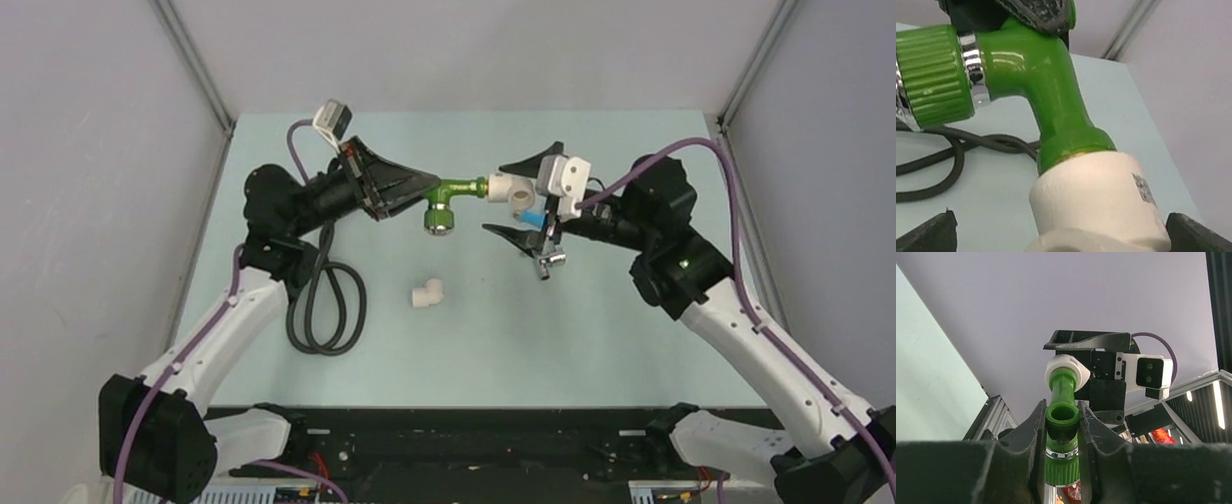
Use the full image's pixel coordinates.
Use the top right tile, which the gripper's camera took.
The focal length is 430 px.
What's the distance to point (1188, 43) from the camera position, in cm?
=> 81.8 cm
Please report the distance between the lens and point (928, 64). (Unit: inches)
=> 6.1 in
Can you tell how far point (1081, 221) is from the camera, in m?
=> 0.116 m
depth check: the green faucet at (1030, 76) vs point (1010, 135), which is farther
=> Point (1010, 135)
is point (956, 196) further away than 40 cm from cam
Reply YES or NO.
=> YES
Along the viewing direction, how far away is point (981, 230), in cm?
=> 54.1 cm
